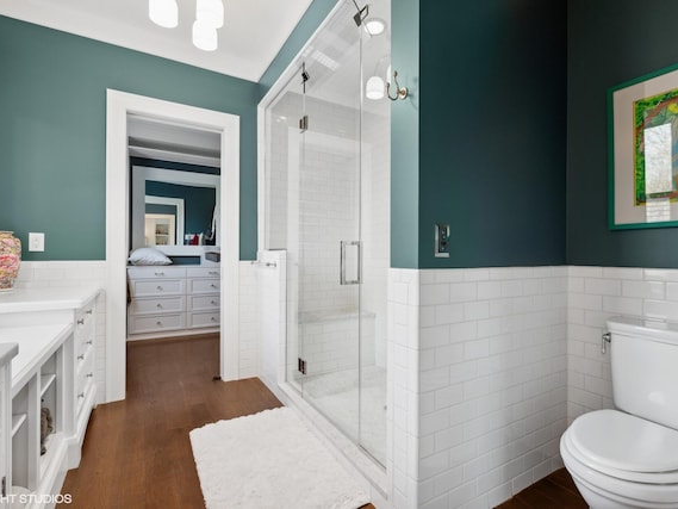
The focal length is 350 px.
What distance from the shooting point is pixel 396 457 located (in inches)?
55.5

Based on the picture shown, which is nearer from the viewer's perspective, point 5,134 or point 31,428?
point 31,428

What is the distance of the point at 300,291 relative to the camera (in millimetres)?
2593

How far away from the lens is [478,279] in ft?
4.84

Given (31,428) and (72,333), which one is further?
(72,333)

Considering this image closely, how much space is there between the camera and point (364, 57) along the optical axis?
1.98 metres

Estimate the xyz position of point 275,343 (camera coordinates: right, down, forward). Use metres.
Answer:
(-0.49, 0.70, 2.75)

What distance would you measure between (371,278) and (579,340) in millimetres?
1153

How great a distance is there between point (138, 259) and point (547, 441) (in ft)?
15.0

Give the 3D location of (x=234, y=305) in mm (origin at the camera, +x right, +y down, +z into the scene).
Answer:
(-902, 445, 3061)

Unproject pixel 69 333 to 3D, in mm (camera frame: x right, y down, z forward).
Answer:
(-1276, 374, 1716)

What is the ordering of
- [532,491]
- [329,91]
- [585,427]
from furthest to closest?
[329,91]
[532,491]
[585,427]

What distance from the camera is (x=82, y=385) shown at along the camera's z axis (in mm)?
2152

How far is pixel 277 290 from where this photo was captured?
2.72 m

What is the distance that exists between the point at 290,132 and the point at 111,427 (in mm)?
2351

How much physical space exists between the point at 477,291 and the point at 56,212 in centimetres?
281

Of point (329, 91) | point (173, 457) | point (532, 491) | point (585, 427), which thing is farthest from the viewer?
point (329, 91)

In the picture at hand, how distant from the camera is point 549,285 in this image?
175cm

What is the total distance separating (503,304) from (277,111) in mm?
2407

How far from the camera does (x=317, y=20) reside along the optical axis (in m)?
2.23

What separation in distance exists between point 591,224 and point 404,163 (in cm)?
112

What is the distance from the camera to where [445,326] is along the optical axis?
1.37 metres
